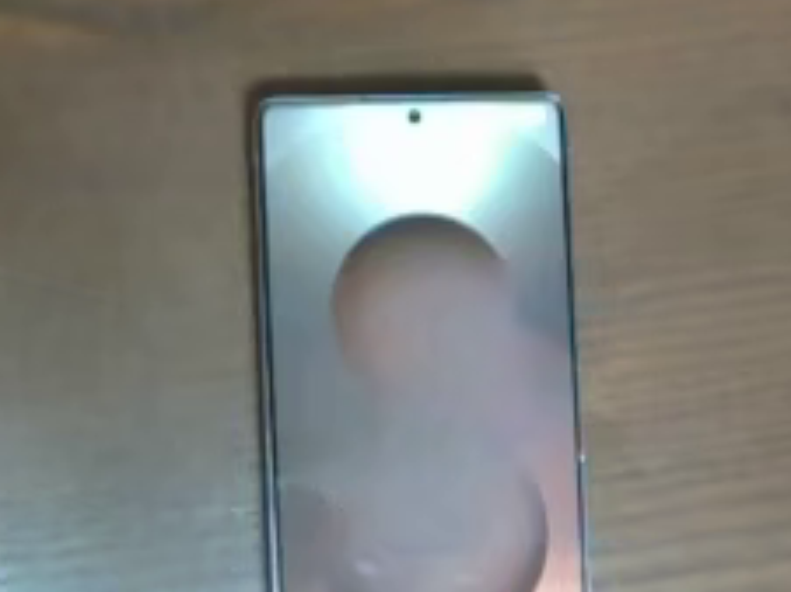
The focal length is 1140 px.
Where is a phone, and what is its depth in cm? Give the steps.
Pixel: (418, 310)
Opposite edges: (268, 444), (579, 430)
Apparent size = sqrt((579 - 268)^2 + (444 - 430)^2) = 311 px
Real size: about 7.6 cm
Distance = focal length * real size / apparent size = 1140 * 7.6 / 311 = 27.9 cm
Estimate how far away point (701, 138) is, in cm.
29.9
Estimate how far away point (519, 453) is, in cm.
27.3
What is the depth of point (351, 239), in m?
0.269
